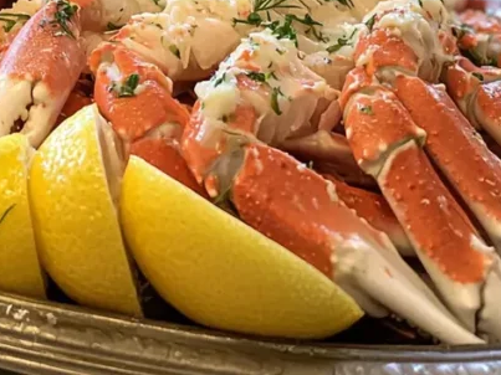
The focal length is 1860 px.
- What is the true 3D distance from the lemon half slice @ (82, 217) to the surface at (13, 149)? Tell me briefly.
- Looks like 3.5 cm.
- Give the depth of the surface at (66, 165) relative to the camera. Tell me briefly.
- 60.6 cm, roughly.
- Tell me the distance from the camera to the lemon slice @ (225, 263). Answer in a sentence.
- That's 58.1 cm.
- What's the camera's distance to the lemon half slice @ (82, 217)? Tell me briefly.
- 59.9 cm from the camera.
